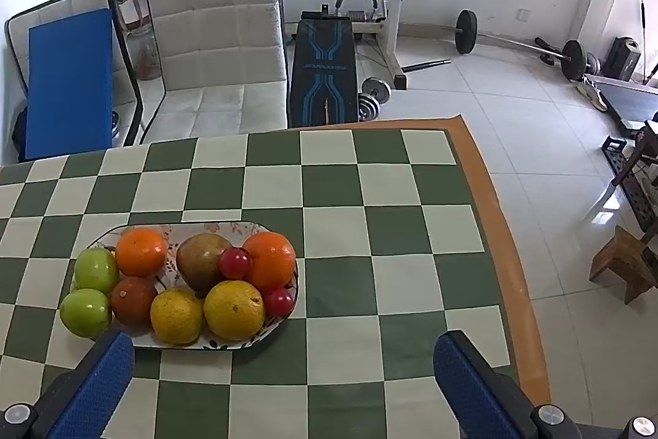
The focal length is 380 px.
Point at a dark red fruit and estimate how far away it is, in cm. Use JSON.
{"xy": [235, 262], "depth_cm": 37.6}
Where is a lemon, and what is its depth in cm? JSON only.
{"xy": [235, 307], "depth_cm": 35.1}
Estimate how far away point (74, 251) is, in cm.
47.4
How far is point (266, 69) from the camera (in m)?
1.11
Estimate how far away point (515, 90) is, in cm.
180.8
